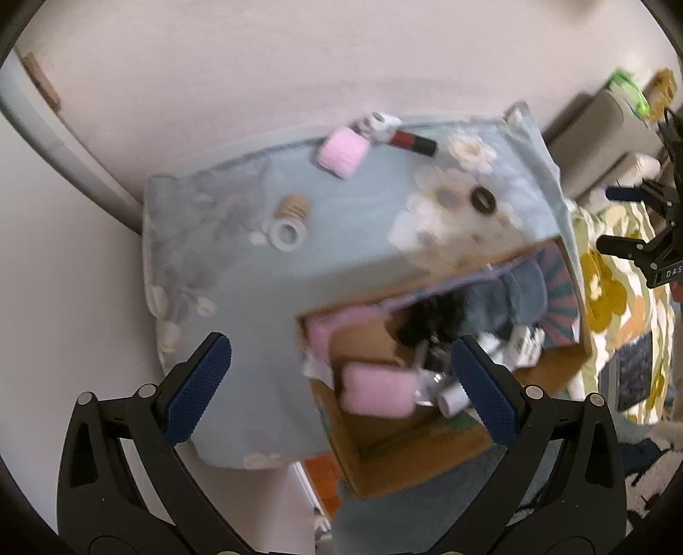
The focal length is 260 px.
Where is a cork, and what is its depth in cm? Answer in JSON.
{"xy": [295, 205], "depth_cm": 32.4}
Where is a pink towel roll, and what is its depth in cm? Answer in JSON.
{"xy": [375, 390], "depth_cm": 26.1}
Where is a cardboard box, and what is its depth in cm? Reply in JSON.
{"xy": [383, 455], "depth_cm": 25.3}
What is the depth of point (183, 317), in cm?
27.1
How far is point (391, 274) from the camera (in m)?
0.327
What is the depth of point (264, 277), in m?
0.298
